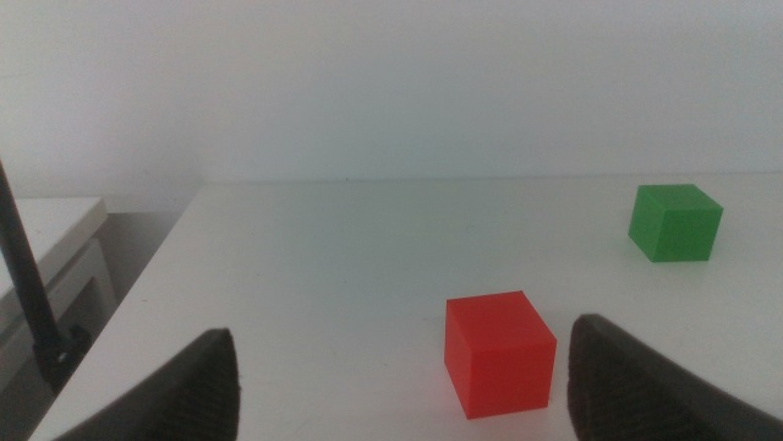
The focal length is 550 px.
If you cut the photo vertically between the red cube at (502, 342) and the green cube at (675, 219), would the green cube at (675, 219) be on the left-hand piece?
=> no
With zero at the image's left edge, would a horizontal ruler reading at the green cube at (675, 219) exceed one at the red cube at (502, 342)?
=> yes
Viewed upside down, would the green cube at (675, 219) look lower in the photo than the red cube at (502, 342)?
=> yes
